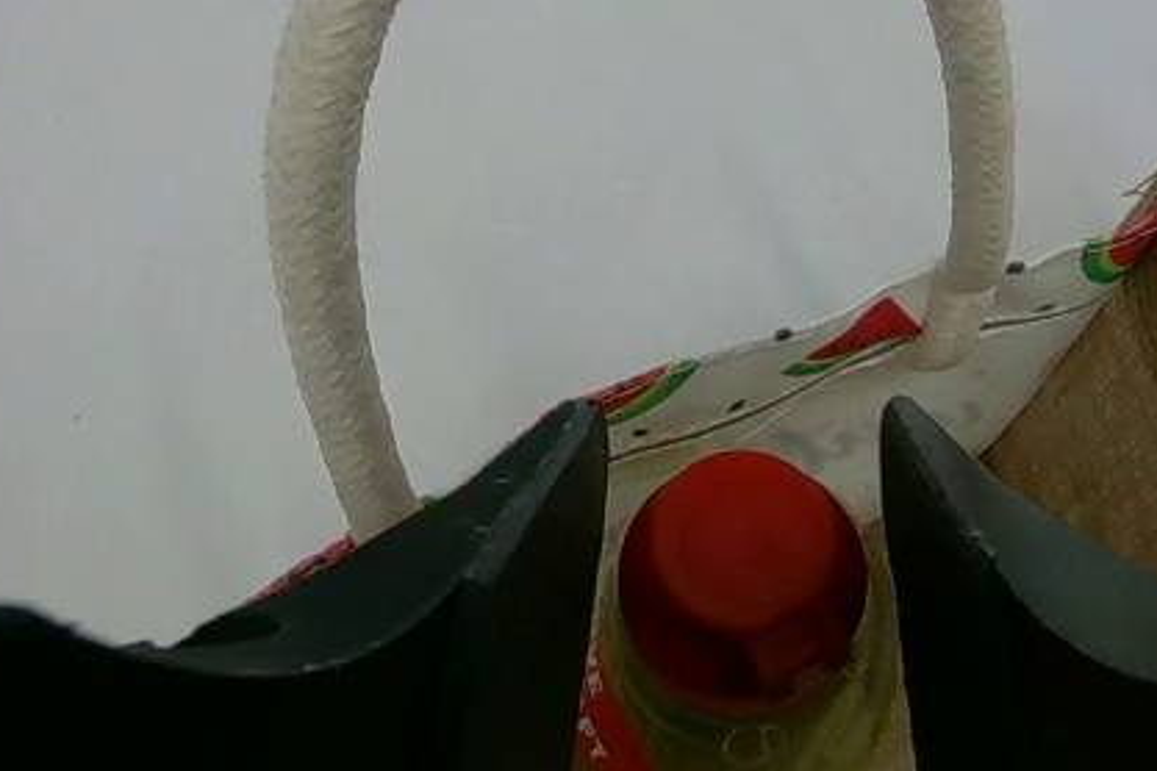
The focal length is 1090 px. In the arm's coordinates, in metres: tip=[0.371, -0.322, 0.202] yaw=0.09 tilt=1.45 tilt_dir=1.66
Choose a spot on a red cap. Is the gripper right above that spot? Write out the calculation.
Red cap: pixel (742, 556)
Going straight down, the gripper lands at: (723, 712)
Offset right in the image: about 0.001 m
Offset up in the image: about -0.025 m (measured parallel to the ground, though from here the point appears above the landing spot)
Image right, in the arm's axes = (cos(yaw), sin(yaw)) = (cos(0.09), sin(0.09)) = (0.996, 0.090)
Image up, in the arm's axes = (-sin(yaw), cos(yaw)) = (-0.090, 0.996)
Move = offset right * image right + offset up * image up = 0.001 * (0.996, 0.090) + (-0.025) * (-0.090, 0.996) = (0.003, -0.025) m
Target = tip + move = (0.371, -0.322) + (0.003, -0.025) = (0.374, -0.347) m
Distance to move = sqrt(0.003^2 + (-0.025)^2) = 0.025 m
Lined up (within 0.02 m)? 0.025 >= 0.02, so no
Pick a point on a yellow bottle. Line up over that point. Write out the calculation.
Yellow bottle: pixel (742, 686)
Going straight down, the gripper lands at: (723, 712)
Offset right in the image: about 0.001 m
Offset up in the image: about -0.037 m (measured parallel to the ground, though from here the point appears above the landing spot)
Image right, in the arm's axes = (cos(yaw), sin(yaw)) = (cos(0.09), sin(0.09)) = (0.996, 0.090)
Image up, in the arm's axes = (-sin(yaw), cos(yaw)) = (-0.090, 0.996)
Move = offset right * image right + offset up * image up = 0.001 * (0.996, 0.090) + (-0.037) * (-0.090, 0.996) = (0.004, -0.037) m
Target = tip + move = (0.371, -0.322) + (0.004, -0.037) = (0.375, -0.359) m
Distance to move = sqrt(0.004^2 + (-0.037)^2) = 0.037 m
Lined up to begin with (within 0.02 m)? 0.037 >= 0.02, so no
